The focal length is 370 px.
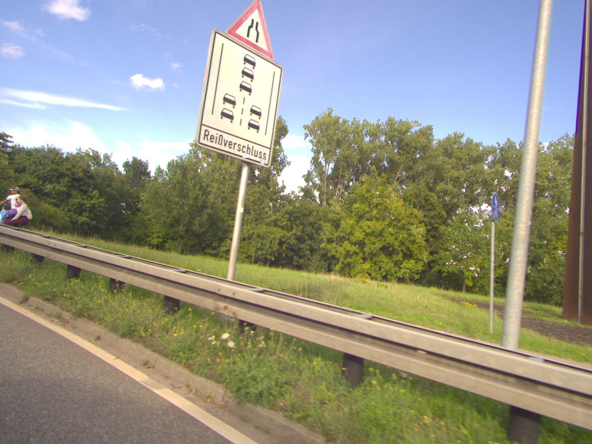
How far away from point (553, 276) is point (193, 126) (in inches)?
1967

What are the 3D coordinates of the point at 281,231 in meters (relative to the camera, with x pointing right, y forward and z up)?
(-1.77, 46.38, -1.21)

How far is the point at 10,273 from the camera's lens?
19.9 feet

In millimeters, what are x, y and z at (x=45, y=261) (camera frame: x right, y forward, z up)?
(-4925, 7334, -756)

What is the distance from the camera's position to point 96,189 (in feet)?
137

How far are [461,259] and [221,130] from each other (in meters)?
50.4

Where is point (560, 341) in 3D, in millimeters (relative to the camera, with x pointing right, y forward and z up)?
(5697, 7617, -2480)

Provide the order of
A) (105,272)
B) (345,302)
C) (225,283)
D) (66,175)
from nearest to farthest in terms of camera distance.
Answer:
(105,272), (345,302), (225,283), (66,175)

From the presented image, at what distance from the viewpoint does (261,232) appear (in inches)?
1813

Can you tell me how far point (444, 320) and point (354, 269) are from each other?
1436 inches

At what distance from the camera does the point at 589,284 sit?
11727 mm

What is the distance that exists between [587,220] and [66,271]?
1512cm

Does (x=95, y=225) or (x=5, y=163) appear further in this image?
(x=95, y=225)

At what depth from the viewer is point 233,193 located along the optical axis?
63.5 metres

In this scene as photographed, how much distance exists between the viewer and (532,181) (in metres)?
3.69

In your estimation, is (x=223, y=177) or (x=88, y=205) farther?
(x=223, y=177)

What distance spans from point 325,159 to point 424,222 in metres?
22.8

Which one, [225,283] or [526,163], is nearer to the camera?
[526,163]

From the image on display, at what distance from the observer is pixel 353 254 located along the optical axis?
144 ft

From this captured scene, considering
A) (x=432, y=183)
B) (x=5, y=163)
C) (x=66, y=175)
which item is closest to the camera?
(x=5, y=163)

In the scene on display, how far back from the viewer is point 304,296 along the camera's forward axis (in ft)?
28.8

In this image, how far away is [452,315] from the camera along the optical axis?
29.7 ft

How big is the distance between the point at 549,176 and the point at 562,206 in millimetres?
5007
